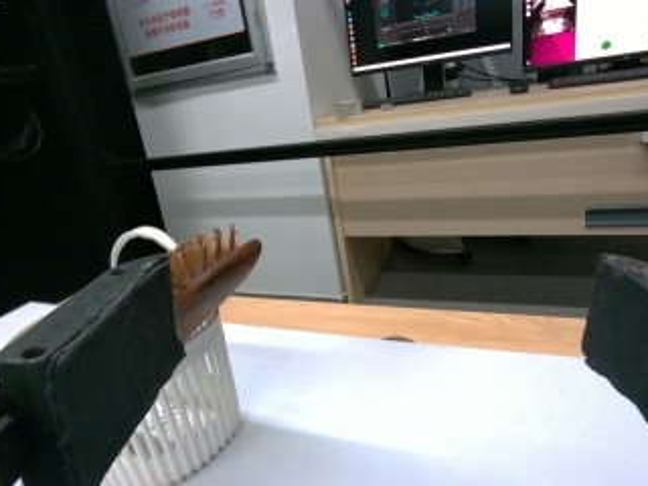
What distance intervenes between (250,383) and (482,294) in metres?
1.427

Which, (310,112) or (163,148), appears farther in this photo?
(163,148)

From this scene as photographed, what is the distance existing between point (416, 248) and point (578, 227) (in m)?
0.871

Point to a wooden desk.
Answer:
(539, 193)

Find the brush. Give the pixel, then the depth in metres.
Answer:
(215, 268), 0.240 metres

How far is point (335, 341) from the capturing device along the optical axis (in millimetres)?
437

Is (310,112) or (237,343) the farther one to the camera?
(310,112)

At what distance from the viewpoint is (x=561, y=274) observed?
168.9cm

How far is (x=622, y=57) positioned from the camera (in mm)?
1314

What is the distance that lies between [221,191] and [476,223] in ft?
3.088

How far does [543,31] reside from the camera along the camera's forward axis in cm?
138.4

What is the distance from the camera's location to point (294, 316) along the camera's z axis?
1.765 ft

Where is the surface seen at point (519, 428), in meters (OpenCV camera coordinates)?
(0.135, 0.128, 0.297)

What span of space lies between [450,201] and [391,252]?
2.494ft

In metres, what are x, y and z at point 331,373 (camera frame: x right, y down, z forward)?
(0.007, 0.116, 0.391)

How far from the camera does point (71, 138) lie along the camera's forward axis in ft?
4.813

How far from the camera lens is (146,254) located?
1650mm

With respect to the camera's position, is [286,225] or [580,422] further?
[286,225]

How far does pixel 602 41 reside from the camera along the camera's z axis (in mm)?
1319
